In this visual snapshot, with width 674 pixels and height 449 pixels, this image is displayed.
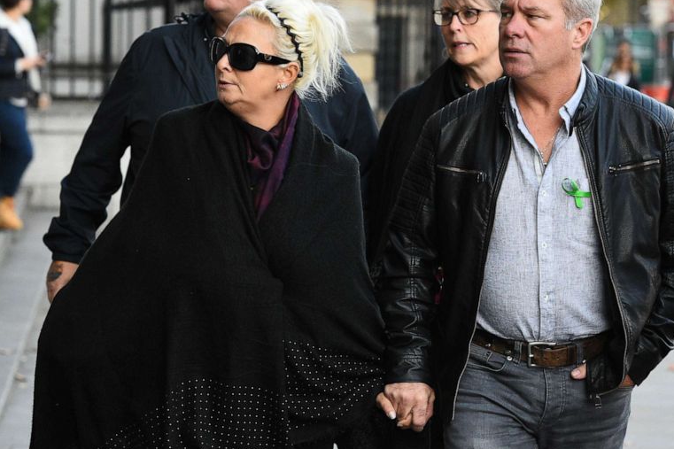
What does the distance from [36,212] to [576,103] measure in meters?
9.80

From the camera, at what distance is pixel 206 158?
337 cm

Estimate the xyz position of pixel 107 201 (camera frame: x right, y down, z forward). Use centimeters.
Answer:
(-74, -7, 459)

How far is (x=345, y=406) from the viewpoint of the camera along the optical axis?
347cm

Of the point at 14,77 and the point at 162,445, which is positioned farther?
the point at 14,77

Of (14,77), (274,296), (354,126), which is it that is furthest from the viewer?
(14,77)

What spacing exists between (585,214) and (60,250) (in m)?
1.78

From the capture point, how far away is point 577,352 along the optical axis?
3.47 m

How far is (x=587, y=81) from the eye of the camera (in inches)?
138

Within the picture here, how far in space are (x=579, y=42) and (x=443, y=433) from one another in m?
1.05

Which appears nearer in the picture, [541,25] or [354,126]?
[541,25]

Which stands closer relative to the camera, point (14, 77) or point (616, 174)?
point (616, 174)

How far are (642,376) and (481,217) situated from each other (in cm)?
57

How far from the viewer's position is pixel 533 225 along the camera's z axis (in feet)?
11.3

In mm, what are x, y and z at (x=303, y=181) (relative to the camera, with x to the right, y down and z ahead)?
(-81, -104, 3408)

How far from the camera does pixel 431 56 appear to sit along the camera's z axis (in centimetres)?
2047

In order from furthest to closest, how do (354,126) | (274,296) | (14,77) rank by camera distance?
(14,77) > (354,126) > (274,296)

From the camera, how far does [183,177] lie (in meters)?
3.36

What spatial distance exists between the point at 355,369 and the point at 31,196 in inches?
385

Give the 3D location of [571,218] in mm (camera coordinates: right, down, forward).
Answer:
(563, -15, 3421)

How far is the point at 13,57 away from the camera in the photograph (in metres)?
11.1

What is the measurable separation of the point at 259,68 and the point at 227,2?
1.10 meters

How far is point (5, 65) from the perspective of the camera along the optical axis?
36.4ft
